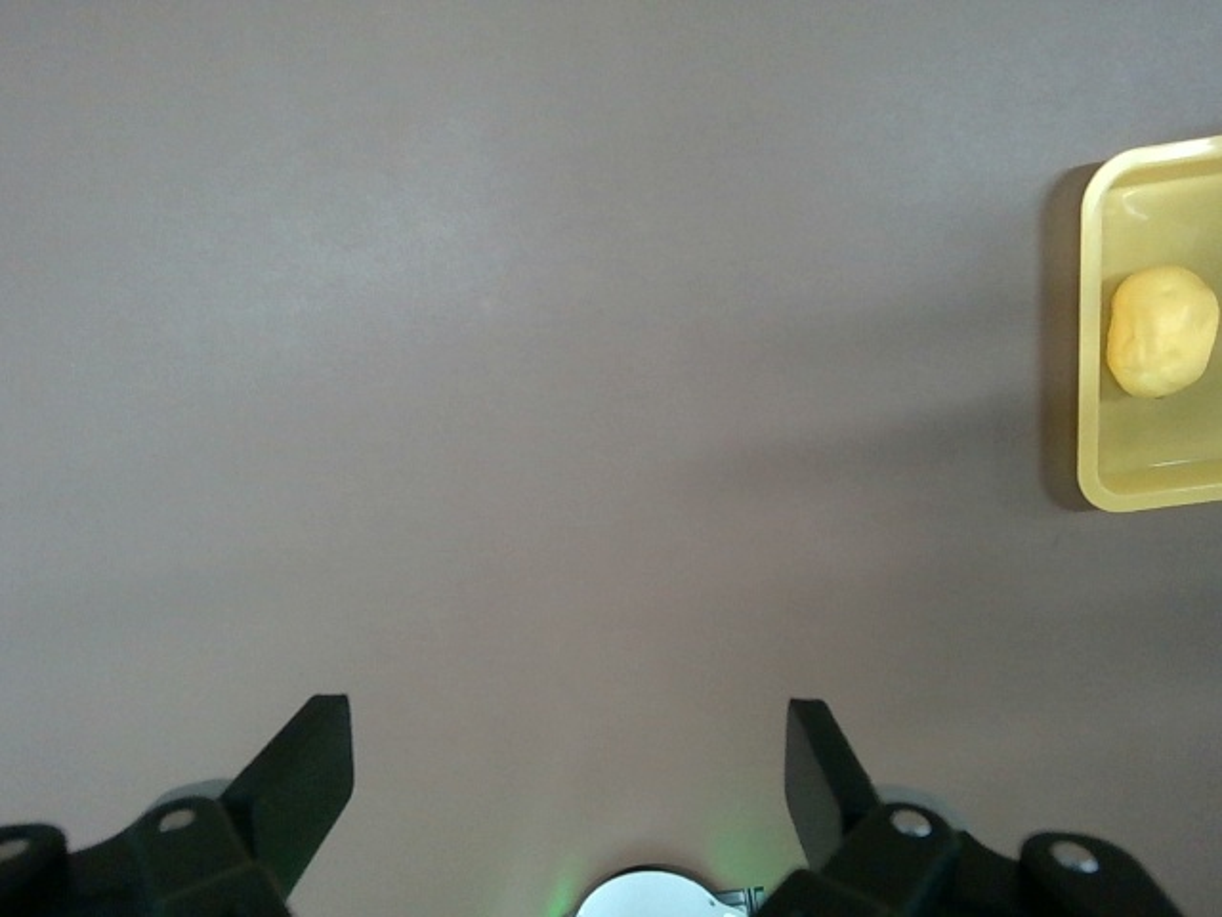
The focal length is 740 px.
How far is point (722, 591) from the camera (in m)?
0.613
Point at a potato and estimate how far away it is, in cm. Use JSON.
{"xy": [1165, 310], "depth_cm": 50.6}
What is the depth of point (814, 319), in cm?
55.7
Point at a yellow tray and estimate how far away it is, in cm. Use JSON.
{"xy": [1152, 201], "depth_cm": 52.9}
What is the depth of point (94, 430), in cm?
59.7
